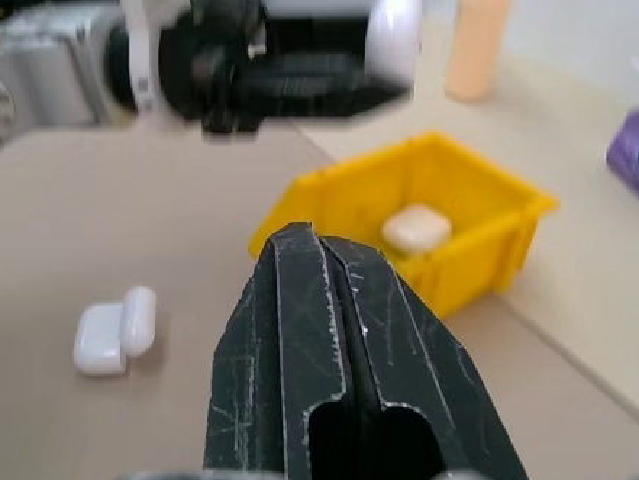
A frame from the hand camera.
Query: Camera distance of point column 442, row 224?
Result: 43.9 centimetres
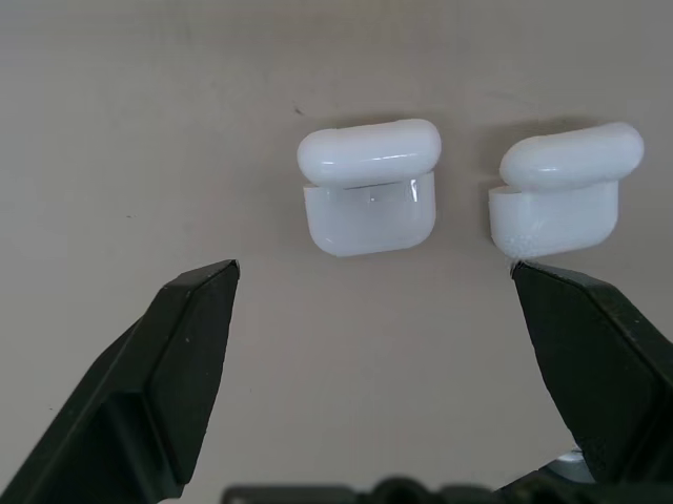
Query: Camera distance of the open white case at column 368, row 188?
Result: 16.0 centimetres
